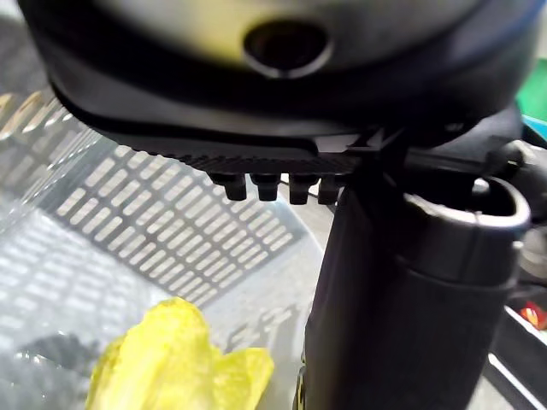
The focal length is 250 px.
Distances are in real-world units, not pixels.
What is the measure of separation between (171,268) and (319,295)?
0.25m

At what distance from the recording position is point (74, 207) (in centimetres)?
24.5

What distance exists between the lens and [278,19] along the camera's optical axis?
3.7cm

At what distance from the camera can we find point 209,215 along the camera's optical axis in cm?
27.3

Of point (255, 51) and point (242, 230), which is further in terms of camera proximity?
point (242, 230)

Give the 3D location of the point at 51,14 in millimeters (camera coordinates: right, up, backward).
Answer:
(-36, 32, -38)

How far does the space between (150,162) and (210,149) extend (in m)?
0.21

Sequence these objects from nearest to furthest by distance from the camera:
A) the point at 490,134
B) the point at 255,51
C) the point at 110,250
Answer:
the point at 255,51, the point at 490,134, the point at 110,250

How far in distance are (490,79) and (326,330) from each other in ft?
0.21

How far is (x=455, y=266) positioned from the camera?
45mm

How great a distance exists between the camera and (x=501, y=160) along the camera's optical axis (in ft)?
0.45

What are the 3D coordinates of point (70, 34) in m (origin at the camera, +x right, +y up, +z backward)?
(-0.034, 0.029, -0.039)

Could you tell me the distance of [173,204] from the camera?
0.26 meters

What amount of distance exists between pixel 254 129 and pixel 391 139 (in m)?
0.03

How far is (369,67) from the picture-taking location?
42 millimetres

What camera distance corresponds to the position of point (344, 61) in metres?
0.04

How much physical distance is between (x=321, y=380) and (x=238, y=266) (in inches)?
9.65

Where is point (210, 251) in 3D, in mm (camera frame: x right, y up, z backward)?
(-85, -37, -291)

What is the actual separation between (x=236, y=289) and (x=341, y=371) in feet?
0.85

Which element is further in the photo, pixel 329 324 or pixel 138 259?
pixel 138 259

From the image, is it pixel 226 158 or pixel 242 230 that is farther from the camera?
pixel 242 230

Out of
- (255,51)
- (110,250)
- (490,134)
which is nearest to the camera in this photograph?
(255,51)

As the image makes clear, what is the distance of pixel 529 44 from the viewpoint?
0.127ft
